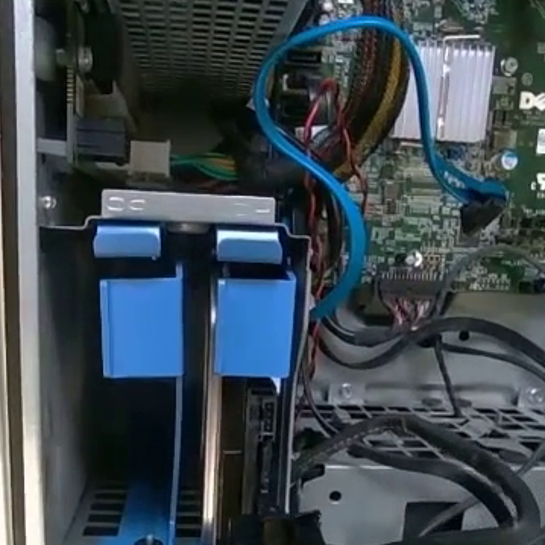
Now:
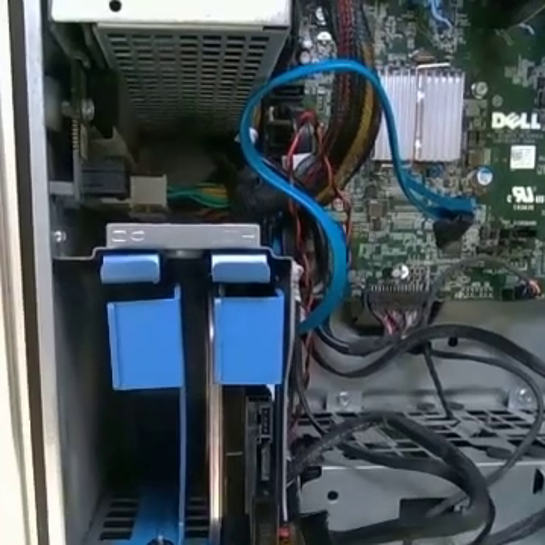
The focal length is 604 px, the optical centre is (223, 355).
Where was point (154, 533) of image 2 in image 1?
[142, 532]
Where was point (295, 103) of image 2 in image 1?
[312, 71]
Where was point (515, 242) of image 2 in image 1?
[537, 232]
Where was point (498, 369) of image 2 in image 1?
[512, 366]
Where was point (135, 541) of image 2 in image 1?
[122, 540]
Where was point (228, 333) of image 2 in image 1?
[232, 318]
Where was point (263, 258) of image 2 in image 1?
[275, 236]
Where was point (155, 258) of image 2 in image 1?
[156, 231]
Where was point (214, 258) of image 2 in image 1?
[220, 234]
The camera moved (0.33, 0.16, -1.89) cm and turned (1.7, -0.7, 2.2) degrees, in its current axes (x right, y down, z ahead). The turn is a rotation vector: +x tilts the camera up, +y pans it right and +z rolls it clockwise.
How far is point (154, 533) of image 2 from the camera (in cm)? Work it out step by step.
Same point in image 1: (142, 532)
Lens distortion: small
With the camera's turn undone = (142, 532) rotated by (-1.7, 0.7, -2.2) degrees = (156, 554)
Parallax in y = 554 - 533 = 21 px
Pixels from centre = 554 - 355 = 199 px
Depth = (focal length * move down - pixels from centre * move ahead) / parallax = (604 * 0.16 - 199 * (-1.89)) / 21 = (96.64 - (-376.11)) / 21 = 472.75 / 21 = 22.5 cm
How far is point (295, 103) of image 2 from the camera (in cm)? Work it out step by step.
Same point in image 1: (312, 71)
Lens distortion: small
With the camera's turn undone = (312, 71) rotated by (-1.7, 0.7, -2.2) degrees = (308, 89)
Parallax in y = 89 - 103 = -14 px
Pixels from centre = 89 - 355 = -266 px
Depth = (focal length * move down - pixels from centre * move ahead) / parallax = (604 * 0.16 - (-266) * (-1.89)) / (-14) = (96.64 - 502.74) / (-14) = -406.1 / (-14) = 29.0 cm
